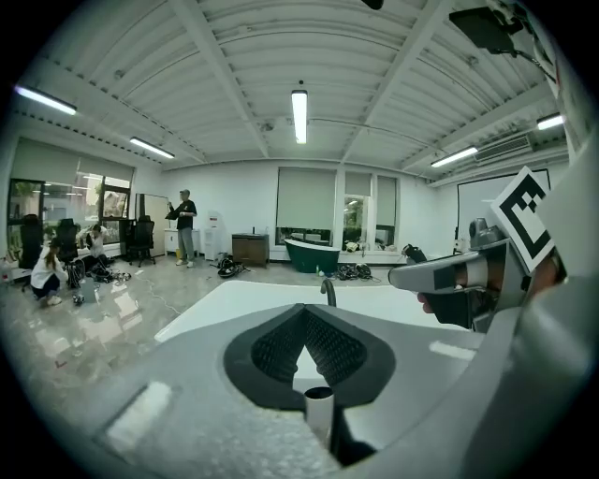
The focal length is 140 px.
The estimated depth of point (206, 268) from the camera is 261cm.
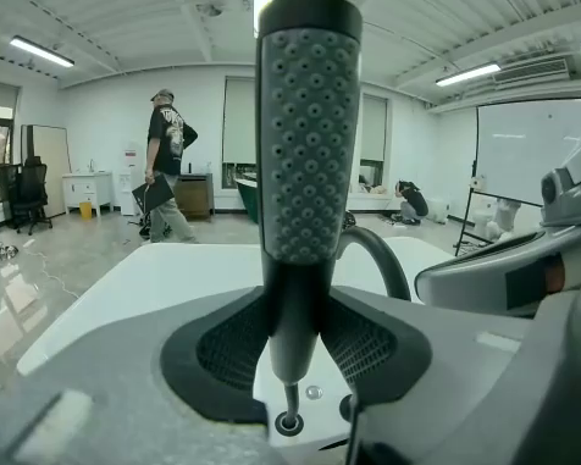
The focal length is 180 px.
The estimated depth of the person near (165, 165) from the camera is 131cm.
